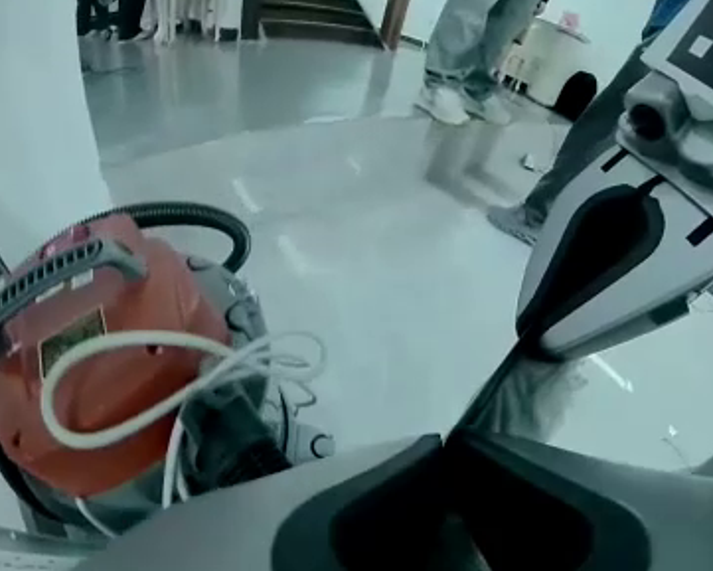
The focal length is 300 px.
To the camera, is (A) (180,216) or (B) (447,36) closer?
(A) (180,216)

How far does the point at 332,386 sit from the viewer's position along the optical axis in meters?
0.64

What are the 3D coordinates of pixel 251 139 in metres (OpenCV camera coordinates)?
(-0.290, -0.381, 0.773)

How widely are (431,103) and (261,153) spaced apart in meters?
0.72

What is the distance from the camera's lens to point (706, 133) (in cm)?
5.8

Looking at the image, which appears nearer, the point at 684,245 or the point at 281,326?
the point at 684,245

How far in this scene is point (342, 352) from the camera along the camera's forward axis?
0.70m

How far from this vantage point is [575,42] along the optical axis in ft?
6.31

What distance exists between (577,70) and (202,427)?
3702mm

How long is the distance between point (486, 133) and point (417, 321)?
1008 mm

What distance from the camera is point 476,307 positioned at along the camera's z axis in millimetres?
835

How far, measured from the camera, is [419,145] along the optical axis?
1.08 meters

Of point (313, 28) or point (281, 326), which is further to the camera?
point (313, 28)

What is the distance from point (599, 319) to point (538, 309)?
3.7cm

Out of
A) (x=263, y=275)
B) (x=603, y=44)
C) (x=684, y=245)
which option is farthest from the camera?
(x=603, y=44)

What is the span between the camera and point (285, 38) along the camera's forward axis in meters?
2.16

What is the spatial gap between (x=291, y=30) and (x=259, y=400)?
2968 millimetres

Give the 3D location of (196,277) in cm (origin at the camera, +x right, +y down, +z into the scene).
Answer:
(-18.8, -1.0, 35.1)

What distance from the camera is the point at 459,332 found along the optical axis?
2.512 ft

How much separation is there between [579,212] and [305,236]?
87.7 cm

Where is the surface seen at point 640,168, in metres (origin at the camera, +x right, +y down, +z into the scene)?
(0.128, -0.058, 0.094)

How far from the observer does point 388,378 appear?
668 mm

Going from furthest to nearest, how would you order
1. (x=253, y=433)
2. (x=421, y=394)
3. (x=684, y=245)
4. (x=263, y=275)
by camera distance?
(x=263, y=275) → (x=421, y=394) → (x=253, y=433) → (x=684, y=245)
